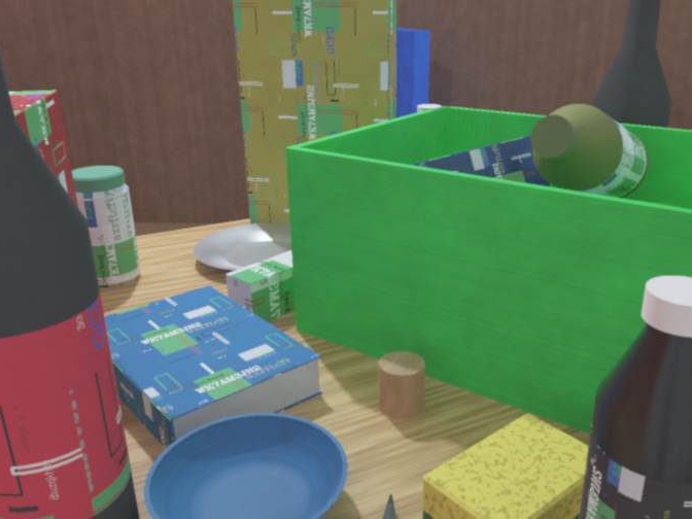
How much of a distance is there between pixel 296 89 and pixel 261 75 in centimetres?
4.6

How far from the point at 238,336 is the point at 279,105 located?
1.184ft

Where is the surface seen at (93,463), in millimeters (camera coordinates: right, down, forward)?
(-127, 103, 345)

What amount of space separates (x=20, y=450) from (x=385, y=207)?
29.6 cm

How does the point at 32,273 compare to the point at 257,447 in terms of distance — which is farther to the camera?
the point at 257,447

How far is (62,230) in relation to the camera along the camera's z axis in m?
0.309

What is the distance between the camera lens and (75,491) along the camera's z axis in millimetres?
341

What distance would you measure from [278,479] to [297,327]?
0.209m

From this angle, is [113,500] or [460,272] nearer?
[113,500]

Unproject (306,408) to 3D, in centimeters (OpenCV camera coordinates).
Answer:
(-3.0, 11.2, 50.5)

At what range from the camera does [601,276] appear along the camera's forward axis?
423 mm

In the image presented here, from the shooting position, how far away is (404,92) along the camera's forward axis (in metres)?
2.786

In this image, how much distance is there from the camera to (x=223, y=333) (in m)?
0.551

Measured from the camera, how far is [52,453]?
328 mm

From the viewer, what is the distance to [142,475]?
44.1cm

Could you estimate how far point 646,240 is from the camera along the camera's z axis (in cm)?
39.9
